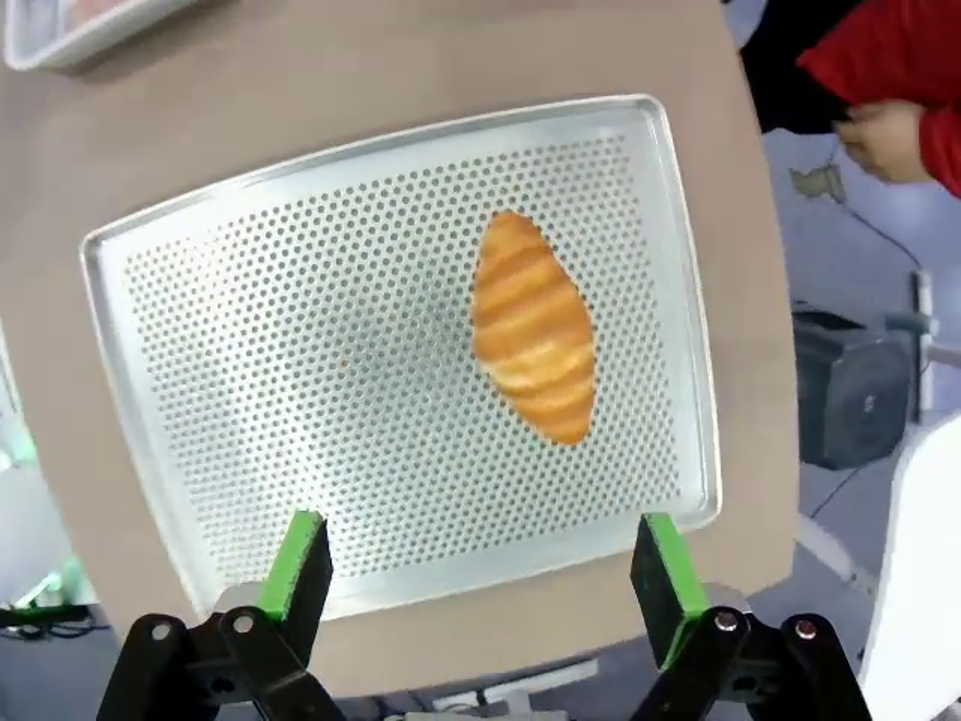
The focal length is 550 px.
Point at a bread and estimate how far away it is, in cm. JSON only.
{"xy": [533, 346], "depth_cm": 30.2}
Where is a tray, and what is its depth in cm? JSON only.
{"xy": [302, 332], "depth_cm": 33.3}
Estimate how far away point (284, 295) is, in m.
0.33
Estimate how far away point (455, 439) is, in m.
0.36
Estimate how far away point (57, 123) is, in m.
0.29
